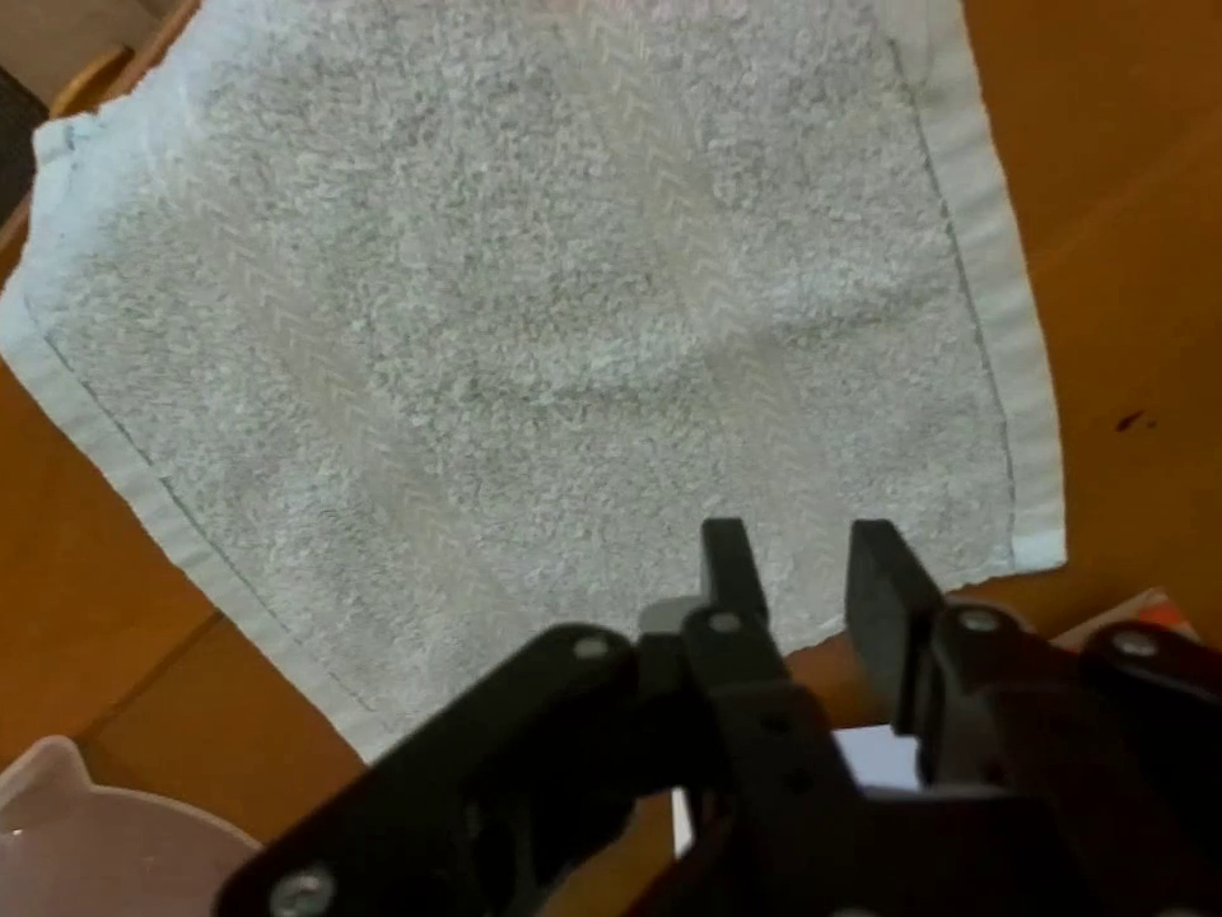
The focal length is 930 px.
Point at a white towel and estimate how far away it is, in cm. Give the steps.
Location: (578, 345)
Opposite edges: (67, 435), (1008, 201)
Apparent size = √((1008 − 67)² + (435 − 201)²) = 970 px
Physical size ≈ 24.1 cm
Distance from the camera = focal length × physical size / apparent size = 930 × 24.1 / 970 = 23.1 cm
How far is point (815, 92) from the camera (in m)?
0.206
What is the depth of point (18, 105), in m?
1.014
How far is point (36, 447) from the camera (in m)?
0.243
